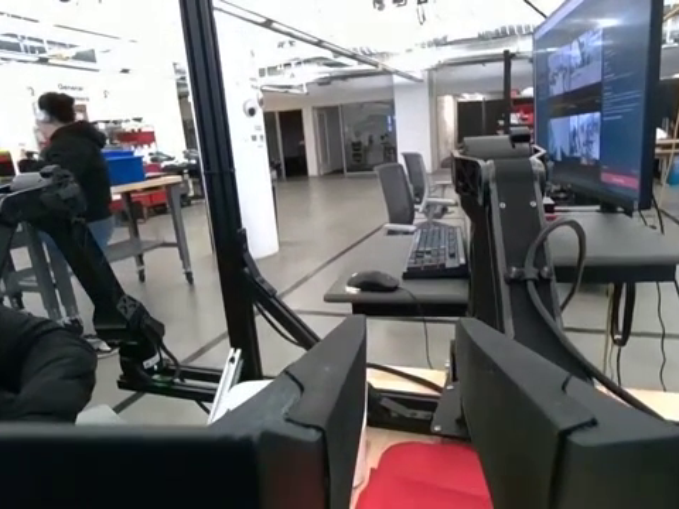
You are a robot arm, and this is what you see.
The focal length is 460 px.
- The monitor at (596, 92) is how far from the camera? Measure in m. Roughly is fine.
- Around 0.8m.
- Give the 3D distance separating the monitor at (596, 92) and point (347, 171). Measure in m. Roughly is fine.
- Around 4.9m.
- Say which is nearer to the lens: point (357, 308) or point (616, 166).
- Point (616, 166).
